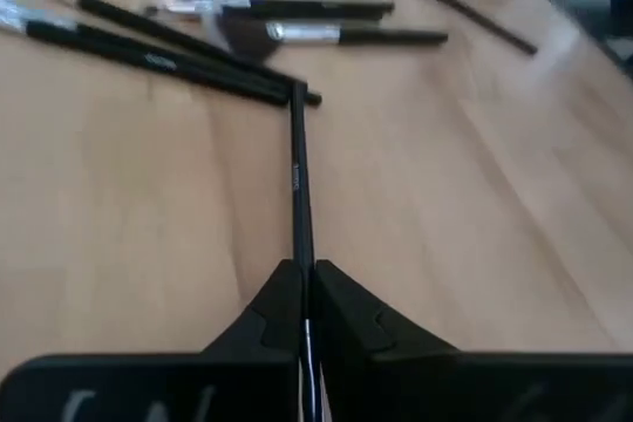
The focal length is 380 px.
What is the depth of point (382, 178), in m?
0.156
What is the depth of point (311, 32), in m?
0.196
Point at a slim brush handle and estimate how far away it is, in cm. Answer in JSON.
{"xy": [41, 31], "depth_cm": 14.4}
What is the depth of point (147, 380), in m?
0.035
